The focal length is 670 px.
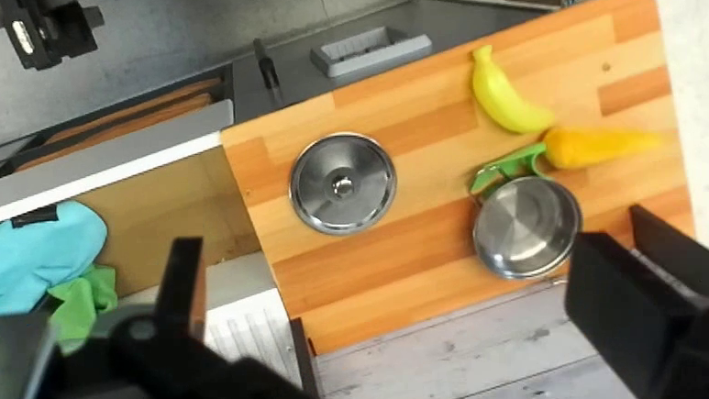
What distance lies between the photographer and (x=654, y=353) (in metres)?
0.136

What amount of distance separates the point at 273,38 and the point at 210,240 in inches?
18.34

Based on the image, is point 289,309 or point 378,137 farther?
point 289,309

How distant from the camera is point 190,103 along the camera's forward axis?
83.7 cm

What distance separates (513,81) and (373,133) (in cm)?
12.2

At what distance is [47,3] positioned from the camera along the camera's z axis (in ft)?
1.316

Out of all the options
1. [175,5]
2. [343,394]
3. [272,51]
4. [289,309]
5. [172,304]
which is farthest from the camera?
[175,5]

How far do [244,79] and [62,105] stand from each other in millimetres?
470

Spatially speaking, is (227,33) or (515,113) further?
(227,33)

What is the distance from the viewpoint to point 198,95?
0.872m

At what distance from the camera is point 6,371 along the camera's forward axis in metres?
0.094

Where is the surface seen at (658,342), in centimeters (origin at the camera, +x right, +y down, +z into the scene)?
(5.6, 2.7, 13.5)

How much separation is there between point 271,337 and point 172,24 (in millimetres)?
604

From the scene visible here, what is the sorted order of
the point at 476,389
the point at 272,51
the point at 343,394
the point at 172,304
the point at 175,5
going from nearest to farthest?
the point at 172,304, the point at 476,389, the point at 343,394, the point at 272,51, the point at 175,5

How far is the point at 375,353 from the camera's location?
63.6cm

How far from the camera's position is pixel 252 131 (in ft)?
1.846

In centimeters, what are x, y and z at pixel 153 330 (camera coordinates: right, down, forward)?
(-3.3, 2.2, 10.9)

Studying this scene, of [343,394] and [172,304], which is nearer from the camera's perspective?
[172,304]

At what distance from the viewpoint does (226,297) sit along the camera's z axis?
652 mm

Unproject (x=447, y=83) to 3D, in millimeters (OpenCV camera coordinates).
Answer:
(75, -96, 566)

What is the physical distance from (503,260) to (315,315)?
0.178 meters

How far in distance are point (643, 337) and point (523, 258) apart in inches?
18.87

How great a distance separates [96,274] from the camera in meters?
0.648
